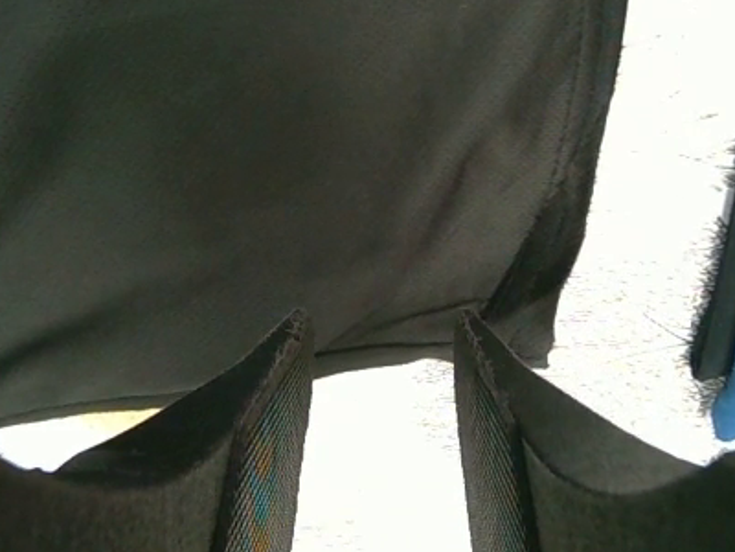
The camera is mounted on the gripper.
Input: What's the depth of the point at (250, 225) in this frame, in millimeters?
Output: 179
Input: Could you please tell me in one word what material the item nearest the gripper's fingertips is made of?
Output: Fabric
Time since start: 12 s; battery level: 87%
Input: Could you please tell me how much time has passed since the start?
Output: 12 seconds have passed since the start.
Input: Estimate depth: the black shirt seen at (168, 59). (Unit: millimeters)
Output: 154
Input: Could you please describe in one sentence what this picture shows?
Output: A dark piece of fabric with stitched edges lies on a white, scuffed surface, with two dark gripper fingers in the foreground and part of a black and blue object at the right edge.
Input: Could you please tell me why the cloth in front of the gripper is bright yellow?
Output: The cloth is actually dark, close to black, rather than bright yellow.
